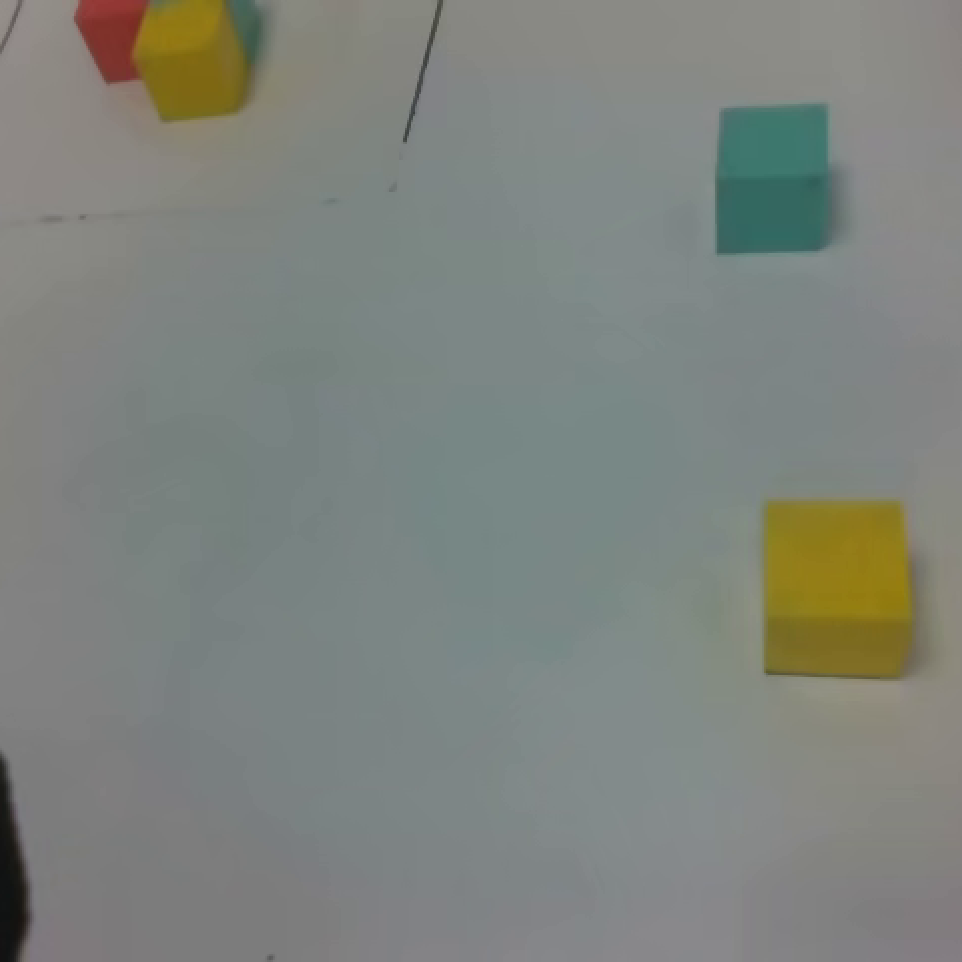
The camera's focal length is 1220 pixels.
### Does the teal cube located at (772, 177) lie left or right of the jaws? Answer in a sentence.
To line up with the teal cube located at (772, 177), the gripper must shift right.

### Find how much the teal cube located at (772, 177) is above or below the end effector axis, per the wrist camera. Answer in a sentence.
Looking through the wrist camera, the vertical separation between the gripper's forward line and the teal cube located at (772, 177) is 0.6cm up.

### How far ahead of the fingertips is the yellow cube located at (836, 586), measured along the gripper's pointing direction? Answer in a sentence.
In the pointing direction, the distance still to close between the jaws and the yellow cube located at (836, 586) is 19.8cm.

